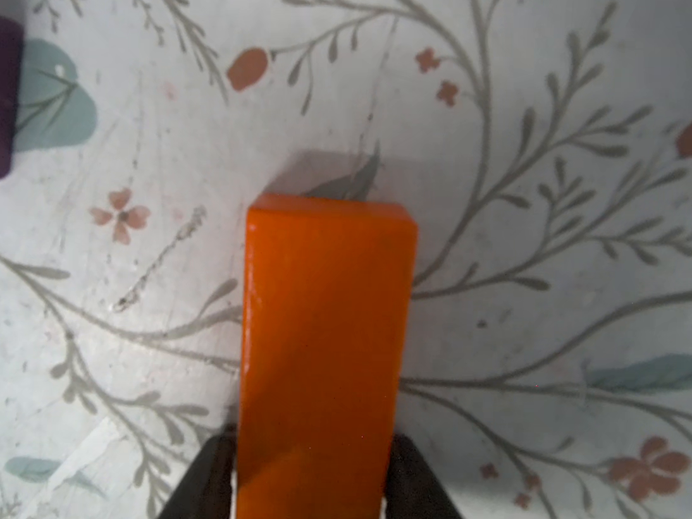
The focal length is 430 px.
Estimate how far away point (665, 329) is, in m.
0.087
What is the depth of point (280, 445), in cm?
8.1
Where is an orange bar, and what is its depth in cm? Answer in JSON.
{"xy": [329, 252], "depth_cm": 7.3}
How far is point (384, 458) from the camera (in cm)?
8.2
